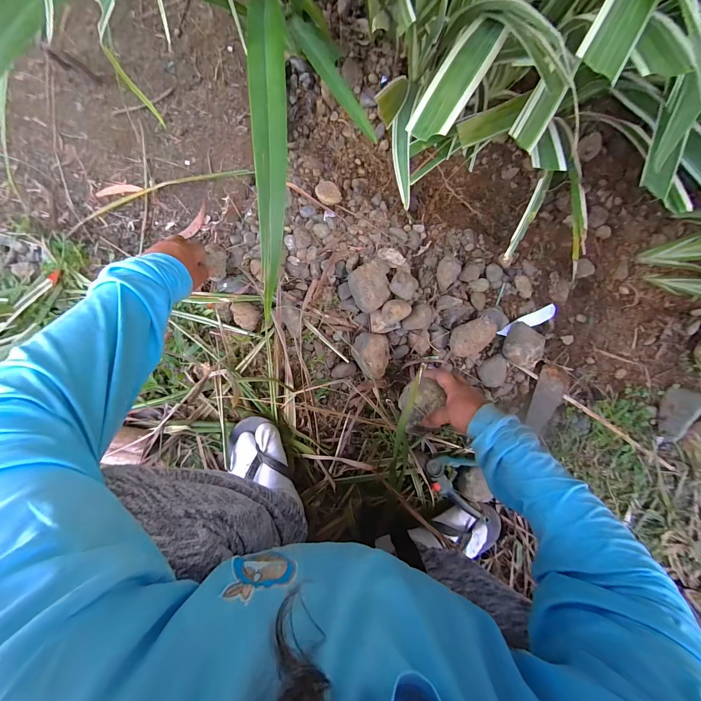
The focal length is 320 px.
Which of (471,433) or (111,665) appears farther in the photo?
(471,433)

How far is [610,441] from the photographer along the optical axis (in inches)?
24.44

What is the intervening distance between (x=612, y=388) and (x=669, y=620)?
1.521 ft

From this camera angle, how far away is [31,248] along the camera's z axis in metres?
0.514

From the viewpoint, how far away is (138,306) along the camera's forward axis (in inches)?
12.85

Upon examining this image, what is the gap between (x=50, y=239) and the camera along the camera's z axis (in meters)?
0.507

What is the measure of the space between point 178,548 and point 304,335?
372 millimetres

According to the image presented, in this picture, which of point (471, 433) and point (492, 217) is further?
point (492, 217)

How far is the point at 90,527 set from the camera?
17.3 centimetres

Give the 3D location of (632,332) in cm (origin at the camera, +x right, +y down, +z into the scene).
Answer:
(55.1, -3.6, 61.6)

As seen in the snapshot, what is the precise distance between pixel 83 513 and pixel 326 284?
1.466 feet

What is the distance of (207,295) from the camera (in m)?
0.527

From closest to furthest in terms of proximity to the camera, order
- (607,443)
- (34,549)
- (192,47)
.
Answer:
(34,549) → (192,47) → (607,443)

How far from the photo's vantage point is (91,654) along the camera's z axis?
0.420 ft

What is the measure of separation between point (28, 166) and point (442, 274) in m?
0.688

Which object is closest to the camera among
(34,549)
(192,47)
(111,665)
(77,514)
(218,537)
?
(111,665)

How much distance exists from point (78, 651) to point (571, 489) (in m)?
0.428

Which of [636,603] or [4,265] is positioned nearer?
[636,603]

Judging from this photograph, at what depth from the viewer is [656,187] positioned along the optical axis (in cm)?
27.3

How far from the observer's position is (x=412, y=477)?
582 mm

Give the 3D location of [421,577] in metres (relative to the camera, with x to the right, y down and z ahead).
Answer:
(0.070, 0.226, 0.314)

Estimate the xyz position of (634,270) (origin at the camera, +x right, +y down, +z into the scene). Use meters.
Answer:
(0.528, -0.150, 0.587)

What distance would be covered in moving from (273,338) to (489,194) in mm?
476
